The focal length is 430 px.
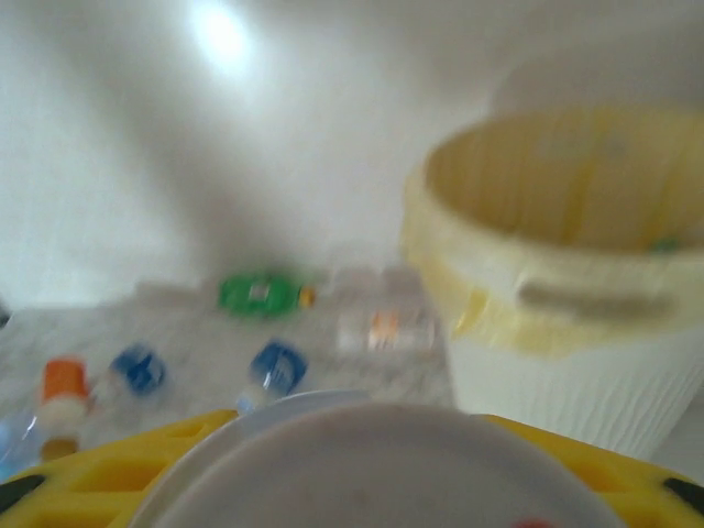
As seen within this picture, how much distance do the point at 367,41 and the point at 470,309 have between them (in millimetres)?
339

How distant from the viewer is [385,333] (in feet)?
1.863

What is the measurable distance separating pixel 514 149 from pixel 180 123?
42.1cm

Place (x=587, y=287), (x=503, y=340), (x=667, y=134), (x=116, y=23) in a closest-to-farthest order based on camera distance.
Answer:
(x=587, y=287) < (x=503, y=340) < (x=667, y=134) < (x=116, y=23)

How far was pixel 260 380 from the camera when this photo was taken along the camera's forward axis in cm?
54.7

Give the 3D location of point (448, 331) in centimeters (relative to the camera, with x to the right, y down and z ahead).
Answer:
(7.6, 5.1, 34.2)

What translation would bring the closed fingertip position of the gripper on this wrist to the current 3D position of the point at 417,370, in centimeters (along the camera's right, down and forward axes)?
(8.7, 10.0, 48.1)

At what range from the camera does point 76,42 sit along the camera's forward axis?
52.2 centimetres

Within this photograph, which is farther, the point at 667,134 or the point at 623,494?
the point at 667,134

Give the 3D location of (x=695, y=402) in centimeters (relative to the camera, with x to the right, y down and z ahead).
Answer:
(38.6, 15.1, 48.1)

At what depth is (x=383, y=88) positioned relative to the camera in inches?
20.37

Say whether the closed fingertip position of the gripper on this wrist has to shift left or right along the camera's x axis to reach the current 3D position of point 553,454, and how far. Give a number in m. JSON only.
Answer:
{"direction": "right", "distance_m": 0.033}

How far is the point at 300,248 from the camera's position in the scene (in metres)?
0.681

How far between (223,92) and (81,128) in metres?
0.220

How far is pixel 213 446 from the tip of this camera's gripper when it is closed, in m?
0.031

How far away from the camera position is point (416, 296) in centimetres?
69.0

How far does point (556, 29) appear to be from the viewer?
461 mm

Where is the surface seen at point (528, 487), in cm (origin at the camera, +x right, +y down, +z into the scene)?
(2.6, 3.2, 6.3)

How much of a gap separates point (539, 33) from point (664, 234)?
0.815ft

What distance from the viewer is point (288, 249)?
0.686m

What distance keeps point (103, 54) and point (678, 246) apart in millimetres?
665

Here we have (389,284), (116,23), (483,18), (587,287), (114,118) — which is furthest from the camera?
(389,284)

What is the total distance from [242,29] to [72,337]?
1.949 ft

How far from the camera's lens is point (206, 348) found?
673mm

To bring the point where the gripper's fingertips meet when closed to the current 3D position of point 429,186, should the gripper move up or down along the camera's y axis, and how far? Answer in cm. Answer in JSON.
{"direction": "up", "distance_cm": 10.2}

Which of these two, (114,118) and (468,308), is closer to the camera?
(468,308)

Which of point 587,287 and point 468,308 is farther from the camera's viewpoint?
point 468,308
